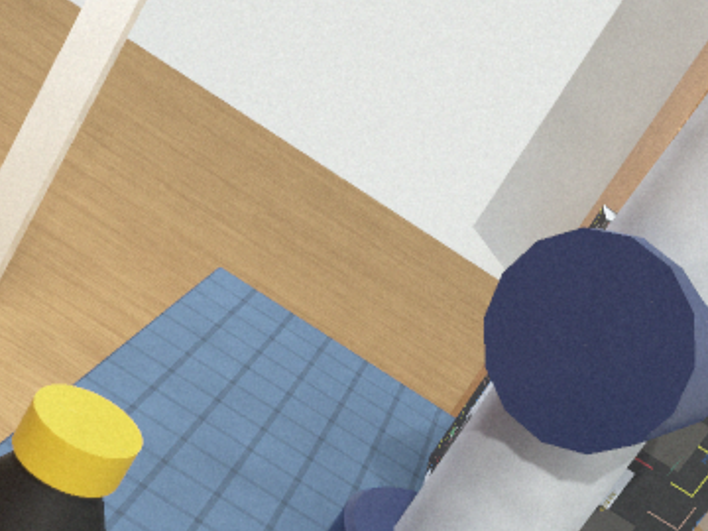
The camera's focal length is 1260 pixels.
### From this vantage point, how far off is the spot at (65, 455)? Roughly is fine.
Its depth is about 31 centimeters.

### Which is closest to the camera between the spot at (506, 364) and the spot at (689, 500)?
The spot at (506, 364) is the nearer one.

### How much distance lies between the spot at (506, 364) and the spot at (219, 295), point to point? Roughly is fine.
Just about 37 centimeters.

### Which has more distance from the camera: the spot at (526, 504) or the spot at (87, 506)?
The spot at (526, 504), I'd say.

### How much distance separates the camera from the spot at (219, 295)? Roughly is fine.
The camera is 94 centimeters from the spot at (219, 295).

